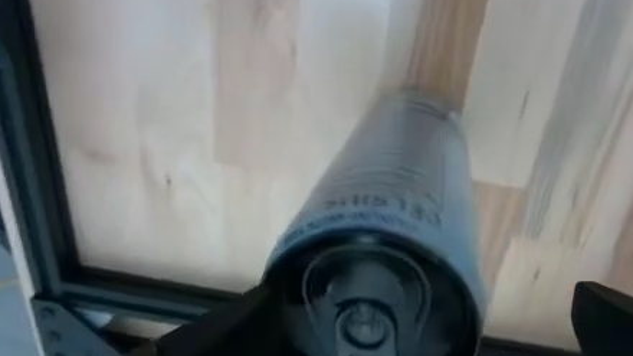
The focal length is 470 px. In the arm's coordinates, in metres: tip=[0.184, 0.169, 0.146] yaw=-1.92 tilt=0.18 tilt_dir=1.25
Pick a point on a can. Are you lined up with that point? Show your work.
Can: at (380, 252)
Spot straight below the gripper: (426, 303)
Gap right in the image ~ -0.010 m
Gap up in the image ~ 0.016 m
Image right, in the arm's axes = (cos(yaw), sin(yaw)) = (cos(-1.92), sin(-1.92)) = (-0.342, -0.940)
Image up, in the arm's axes = (-sin(yaw), cos(yaw)) = (0.940, -0.342)
Move = gap right * image right + gap up * image up = -0.010 * (-0.342, -0.940) + 0.016 * (0.940, -0.342) = (0.018, 0.004) m
Target = tip + move = (0.184, 0.169) + (0.018, 0.004) = (0.202, 0.173) m
Distance to move = sqrt(0.018**2 + 0.004**2) = 0.018 m
Lined up (within 0.02 m)? 0.018 < 0.02, so yes
